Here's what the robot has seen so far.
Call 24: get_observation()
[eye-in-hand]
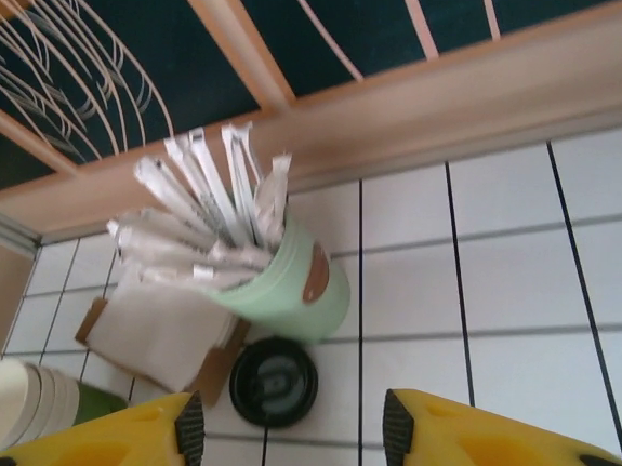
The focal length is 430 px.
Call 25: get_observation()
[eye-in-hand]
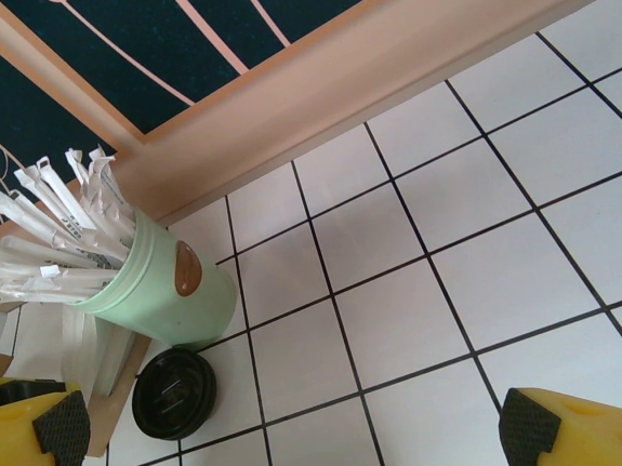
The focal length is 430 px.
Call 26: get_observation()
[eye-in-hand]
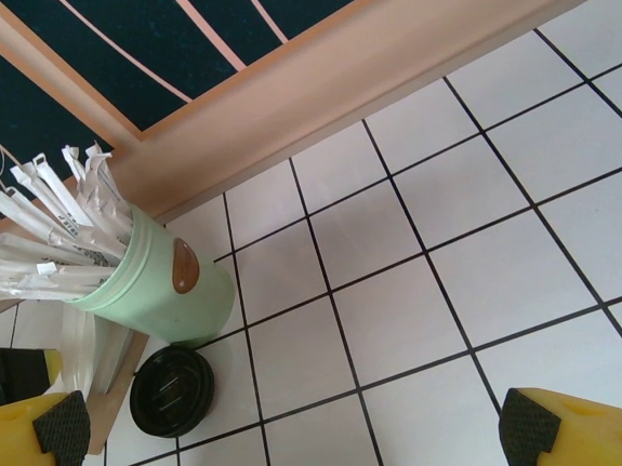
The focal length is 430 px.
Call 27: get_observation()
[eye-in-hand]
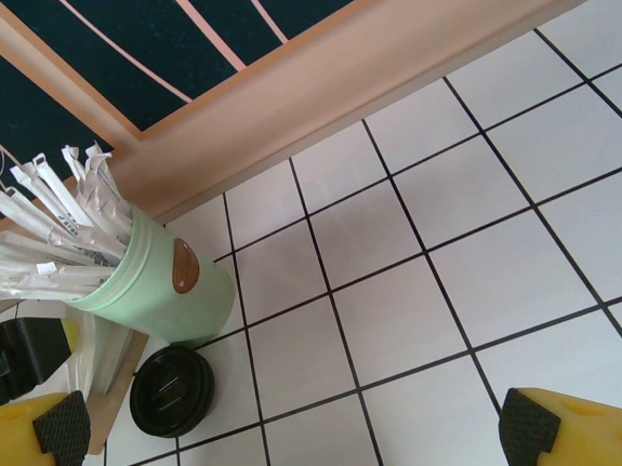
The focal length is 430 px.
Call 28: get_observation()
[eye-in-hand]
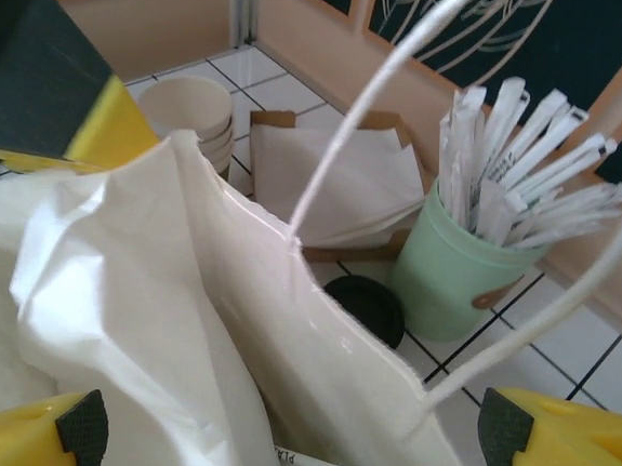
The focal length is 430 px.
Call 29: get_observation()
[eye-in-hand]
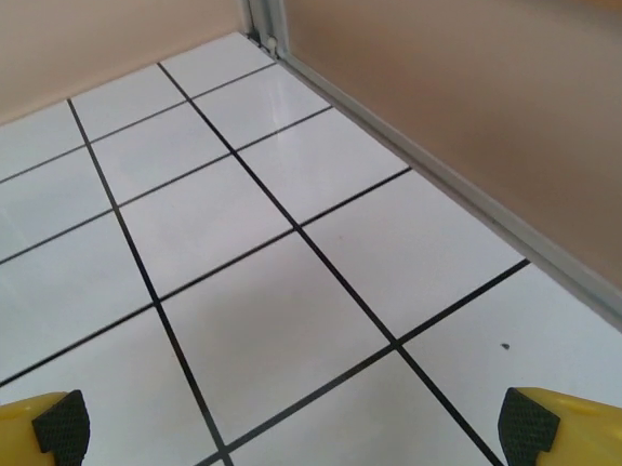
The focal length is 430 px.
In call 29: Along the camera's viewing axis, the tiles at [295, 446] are 0.195 m out.
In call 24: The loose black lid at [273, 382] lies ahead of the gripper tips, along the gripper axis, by 0.268 m.
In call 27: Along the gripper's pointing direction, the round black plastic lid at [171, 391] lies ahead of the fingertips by 0.267 m.
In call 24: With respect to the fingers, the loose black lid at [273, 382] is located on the left.
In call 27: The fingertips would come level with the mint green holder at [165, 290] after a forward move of 0.272 m.
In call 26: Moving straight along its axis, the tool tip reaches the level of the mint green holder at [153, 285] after 0.264 m.
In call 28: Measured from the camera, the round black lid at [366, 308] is 0.438 m away.
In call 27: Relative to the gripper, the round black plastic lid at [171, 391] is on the left.
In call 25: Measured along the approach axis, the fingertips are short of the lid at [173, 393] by 0.267 m.
